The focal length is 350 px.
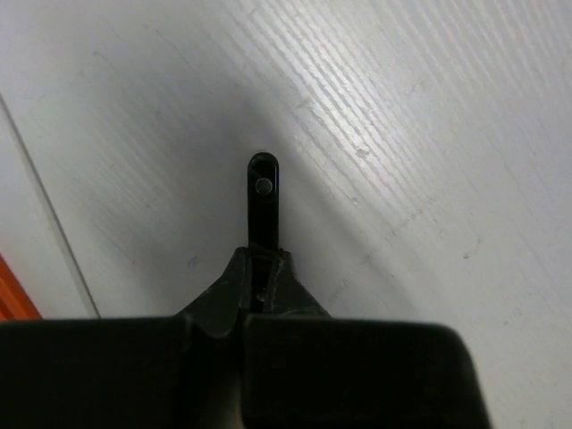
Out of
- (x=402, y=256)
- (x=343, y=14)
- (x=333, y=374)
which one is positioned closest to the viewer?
(x=333, y=374)

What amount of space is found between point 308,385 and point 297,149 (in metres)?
0.112

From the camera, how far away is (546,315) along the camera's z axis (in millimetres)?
165

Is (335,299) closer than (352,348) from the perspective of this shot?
No

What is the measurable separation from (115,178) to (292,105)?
0.073 metres

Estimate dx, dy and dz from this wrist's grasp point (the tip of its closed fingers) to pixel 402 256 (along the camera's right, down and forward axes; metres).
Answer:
(0.059, 0.000, 0.002)

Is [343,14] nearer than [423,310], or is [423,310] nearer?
[343,14]

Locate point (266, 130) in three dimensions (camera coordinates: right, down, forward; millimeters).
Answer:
(-5, -33, 132)

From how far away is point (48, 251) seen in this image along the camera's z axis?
144mm

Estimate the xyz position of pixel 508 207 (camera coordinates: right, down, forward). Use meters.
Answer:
(0.097, -0.004, 0.146)

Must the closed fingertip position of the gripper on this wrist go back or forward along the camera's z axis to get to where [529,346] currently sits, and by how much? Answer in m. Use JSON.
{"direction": "forward", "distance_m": 0.022}

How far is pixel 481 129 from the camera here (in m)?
0.135

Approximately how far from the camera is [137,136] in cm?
13.1

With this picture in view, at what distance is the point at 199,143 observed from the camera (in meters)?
0.133

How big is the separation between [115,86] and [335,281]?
11.6 centimetres

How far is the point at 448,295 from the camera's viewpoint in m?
0.159

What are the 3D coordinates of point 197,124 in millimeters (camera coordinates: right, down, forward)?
(-31, -35, 130)

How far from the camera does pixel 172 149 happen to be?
5.23 inches

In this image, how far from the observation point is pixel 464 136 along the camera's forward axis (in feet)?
0.445

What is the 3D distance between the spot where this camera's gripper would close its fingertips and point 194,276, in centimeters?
3.2

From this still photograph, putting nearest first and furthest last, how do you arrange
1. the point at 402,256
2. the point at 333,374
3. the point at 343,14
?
the point at 333,374, the point at 343,14, the point at 402,256

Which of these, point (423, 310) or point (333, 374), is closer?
point (333, 374)

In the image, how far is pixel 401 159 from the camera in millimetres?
138

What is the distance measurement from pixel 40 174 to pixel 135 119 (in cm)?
4.4

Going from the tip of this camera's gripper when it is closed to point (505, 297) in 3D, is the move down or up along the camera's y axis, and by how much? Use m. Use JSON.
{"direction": "down", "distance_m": 0.020}

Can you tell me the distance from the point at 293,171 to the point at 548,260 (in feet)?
0.401

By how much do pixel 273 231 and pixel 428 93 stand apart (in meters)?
0.078
